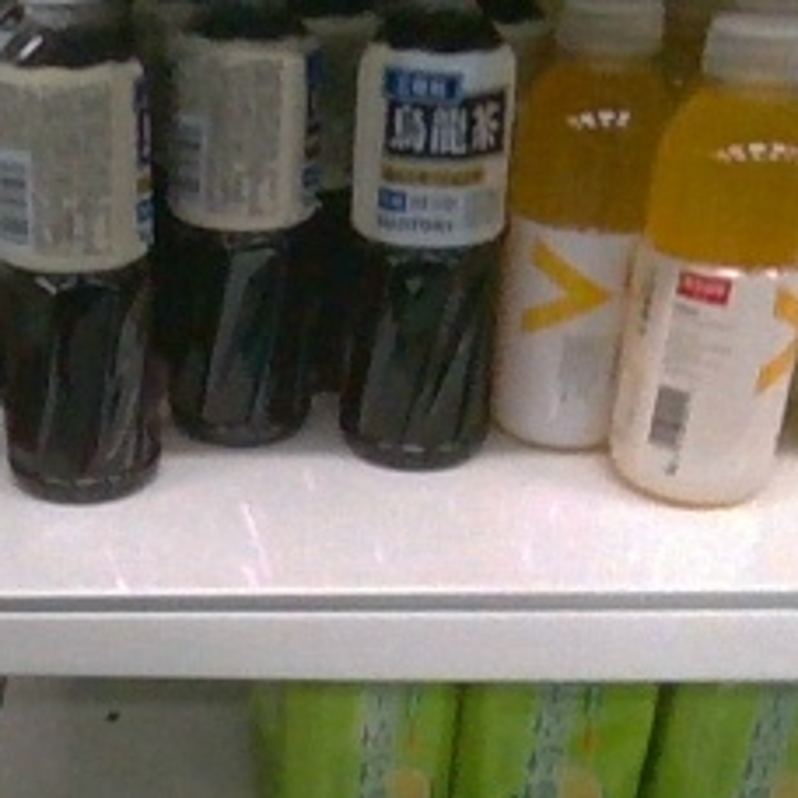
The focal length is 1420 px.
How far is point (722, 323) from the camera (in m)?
0.53
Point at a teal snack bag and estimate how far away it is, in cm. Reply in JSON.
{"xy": [547, 771], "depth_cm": 73.3}
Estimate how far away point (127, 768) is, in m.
0.83
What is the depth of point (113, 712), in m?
0.88
